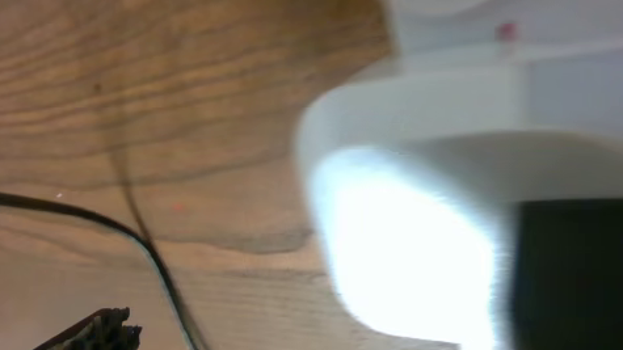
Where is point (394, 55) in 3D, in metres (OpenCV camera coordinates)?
(0.023, -0.032, 0.115)

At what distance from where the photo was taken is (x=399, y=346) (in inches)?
6.45

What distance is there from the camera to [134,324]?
25.5 cm

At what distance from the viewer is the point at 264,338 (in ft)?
0.66

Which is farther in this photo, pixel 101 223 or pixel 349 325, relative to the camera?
pixel 101 223

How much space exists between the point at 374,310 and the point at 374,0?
78 millimetres

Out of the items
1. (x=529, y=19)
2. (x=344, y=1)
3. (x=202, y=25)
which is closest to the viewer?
(x=529, y=19)

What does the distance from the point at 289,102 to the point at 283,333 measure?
0.11 metres

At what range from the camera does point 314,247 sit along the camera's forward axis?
16.0 centimetres

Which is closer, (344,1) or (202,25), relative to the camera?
(344,1)

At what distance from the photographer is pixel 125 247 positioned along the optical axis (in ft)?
0.72

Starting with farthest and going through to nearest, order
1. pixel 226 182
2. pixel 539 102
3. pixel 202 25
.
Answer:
pixel 226 182 → pixel 202 25 → pixel 539 102

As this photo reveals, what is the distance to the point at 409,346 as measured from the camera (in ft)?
0.53

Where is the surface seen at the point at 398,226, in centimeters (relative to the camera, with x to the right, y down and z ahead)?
(1.3, 0.8, 6.6)

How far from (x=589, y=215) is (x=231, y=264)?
6.17 inches

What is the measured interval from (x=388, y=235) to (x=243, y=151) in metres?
0.10

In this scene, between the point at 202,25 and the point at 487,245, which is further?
the point at 202,25

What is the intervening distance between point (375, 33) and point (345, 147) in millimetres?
62

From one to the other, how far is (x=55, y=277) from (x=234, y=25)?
227mm

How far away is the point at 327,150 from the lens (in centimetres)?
6.7

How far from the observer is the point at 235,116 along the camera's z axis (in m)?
0.15

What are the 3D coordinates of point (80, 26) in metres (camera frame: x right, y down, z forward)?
(-0.088, -0.056, 0.163)

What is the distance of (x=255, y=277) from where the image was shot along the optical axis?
0.604 ft
